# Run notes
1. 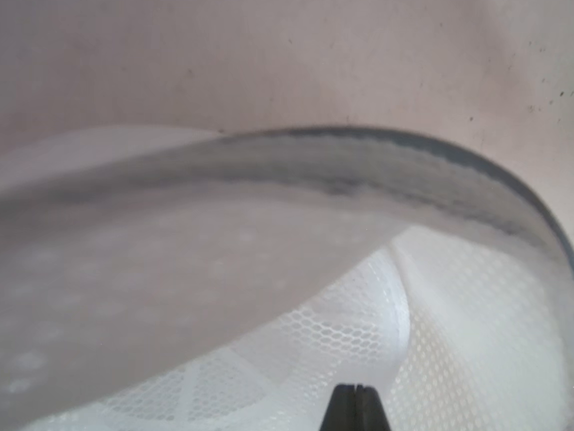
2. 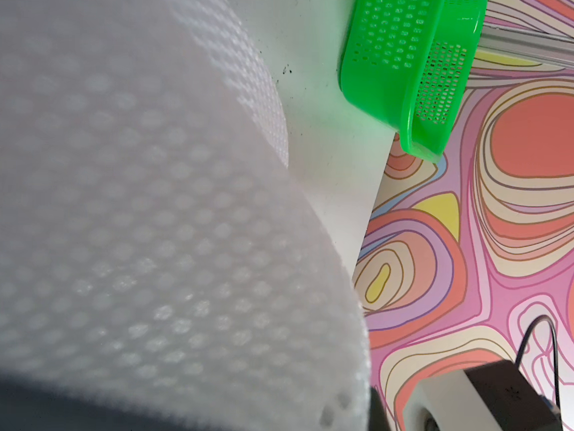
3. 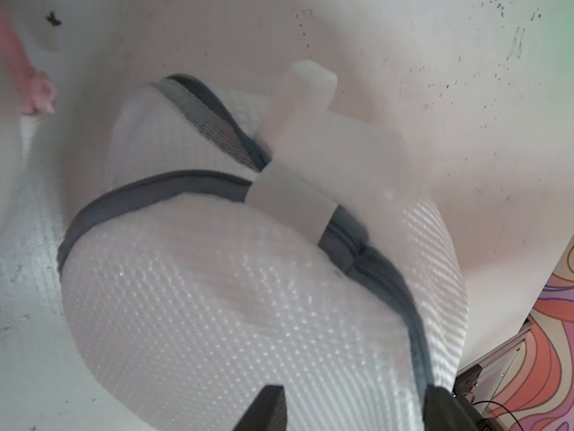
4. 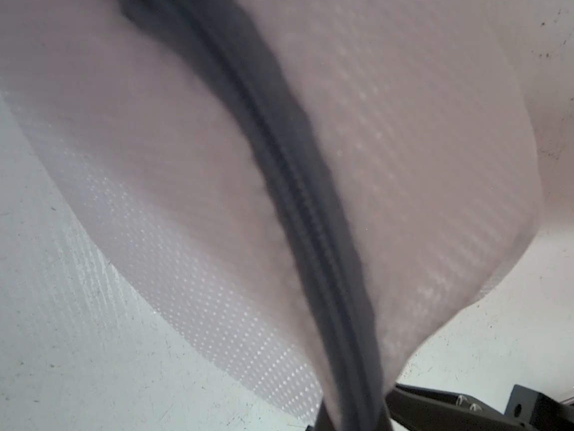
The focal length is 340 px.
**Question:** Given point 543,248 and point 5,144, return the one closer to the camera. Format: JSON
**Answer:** {"answer": "point 5,144"}

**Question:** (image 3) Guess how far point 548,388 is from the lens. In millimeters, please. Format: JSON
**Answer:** {"answer_mm": 640}

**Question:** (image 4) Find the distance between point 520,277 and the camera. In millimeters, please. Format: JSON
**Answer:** {"answer_mm": 258}

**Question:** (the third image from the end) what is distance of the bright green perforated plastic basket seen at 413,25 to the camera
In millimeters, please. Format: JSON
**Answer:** {"answer_mm": 291}

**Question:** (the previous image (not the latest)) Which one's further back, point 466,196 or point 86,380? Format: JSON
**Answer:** {"answer": "point 466,196"}

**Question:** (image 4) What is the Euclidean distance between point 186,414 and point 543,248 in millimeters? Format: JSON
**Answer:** {"answer_mm": 300}

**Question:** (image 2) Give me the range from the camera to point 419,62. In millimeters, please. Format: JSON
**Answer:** {"answer_mm": 277}

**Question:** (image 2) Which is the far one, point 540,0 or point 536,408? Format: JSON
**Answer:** {"answer": "point 540,0"}

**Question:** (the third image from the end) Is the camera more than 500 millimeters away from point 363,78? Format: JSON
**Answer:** {"answer": false}

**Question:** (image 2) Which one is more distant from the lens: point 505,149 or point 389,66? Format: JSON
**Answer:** {"answer": "point 505,149"}

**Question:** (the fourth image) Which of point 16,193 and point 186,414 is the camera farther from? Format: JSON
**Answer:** {"answer": "point 186,414"}

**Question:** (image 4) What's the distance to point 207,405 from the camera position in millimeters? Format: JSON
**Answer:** {"answer_mm": 244}

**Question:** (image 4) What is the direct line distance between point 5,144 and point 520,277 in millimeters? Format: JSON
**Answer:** {"answer_mm": 335}

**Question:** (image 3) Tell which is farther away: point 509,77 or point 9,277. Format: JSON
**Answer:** {"answer": "point 509,77"}

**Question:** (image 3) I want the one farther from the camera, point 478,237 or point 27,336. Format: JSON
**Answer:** {"answer": "point 478,237"}

